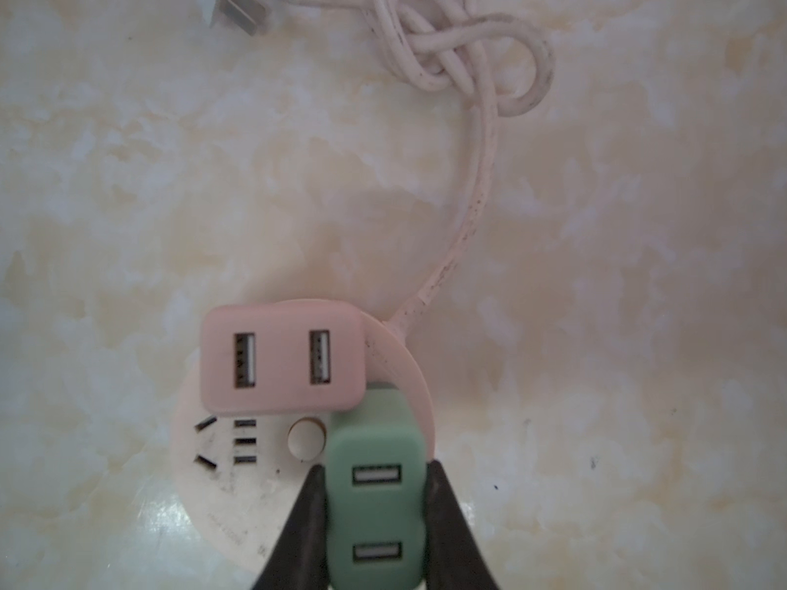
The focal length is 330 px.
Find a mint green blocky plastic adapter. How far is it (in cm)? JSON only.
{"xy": [377, 456], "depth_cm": 7.4}
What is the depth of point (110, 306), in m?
0.150
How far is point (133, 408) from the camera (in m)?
0.150
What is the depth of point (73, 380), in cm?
14.8
